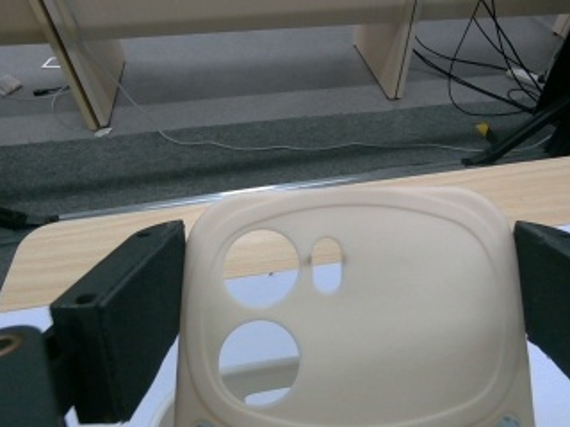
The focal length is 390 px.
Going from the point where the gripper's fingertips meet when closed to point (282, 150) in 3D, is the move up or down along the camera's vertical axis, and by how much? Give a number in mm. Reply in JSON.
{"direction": "up", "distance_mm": 236}

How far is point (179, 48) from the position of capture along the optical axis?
77.80 inches

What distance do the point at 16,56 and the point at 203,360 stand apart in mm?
2345

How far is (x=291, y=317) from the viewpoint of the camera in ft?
0.297

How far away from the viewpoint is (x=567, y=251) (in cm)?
7.4

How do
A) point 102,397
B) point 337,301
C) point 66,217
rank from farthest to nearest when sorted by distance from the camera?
point 66,217 → point 337,301 → point 102,397

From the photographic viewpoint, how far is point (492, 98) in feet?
5.257

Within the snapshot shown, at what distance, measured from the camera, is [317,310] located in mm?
90

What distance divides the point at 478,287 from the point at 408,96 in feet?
5.564

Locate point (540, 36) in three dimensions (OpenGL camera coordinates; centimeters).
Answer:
(138.2, 96.0, -196.7)

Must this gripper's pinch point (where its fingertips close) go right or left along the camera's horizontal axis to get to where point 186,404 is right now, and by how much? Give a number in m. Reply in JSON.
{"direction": "left", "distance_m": 0.042}

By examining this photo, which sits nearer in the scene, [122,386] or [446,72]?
[122,386]

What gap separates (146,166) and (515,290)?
1.392 m

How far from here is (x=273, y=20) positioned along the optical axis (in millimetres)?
1377

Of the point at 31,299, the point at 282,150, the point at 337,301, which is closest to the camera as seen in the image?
the point at 337,301

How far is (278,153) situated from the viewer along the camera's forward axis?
4.562ft

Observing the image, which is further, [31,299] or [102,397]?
[31,299]

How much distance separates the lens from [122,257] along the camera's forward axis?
3.12 inches

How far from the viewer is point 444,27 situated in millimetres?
2081

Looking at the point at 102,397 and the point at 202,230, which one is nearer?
the point at 102,397

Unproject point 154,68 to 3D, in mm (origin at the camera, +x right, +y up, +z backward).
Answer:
(-608, 680, -1845)

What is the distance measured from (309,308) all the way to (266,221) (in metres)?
0.023

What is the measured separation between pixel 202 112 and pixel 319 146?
20.27 inches

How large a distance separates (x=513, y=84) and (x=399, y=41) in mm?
637

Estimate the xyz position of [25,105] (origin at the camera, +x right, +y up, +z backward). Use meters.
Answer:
(-1.044, 0.437, -1.629)

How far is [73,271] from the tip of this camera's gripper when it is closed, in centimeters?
26.8

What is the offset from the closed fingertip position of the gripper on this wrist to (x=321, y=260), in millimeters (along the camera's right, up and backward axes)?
(9, -29, -181)
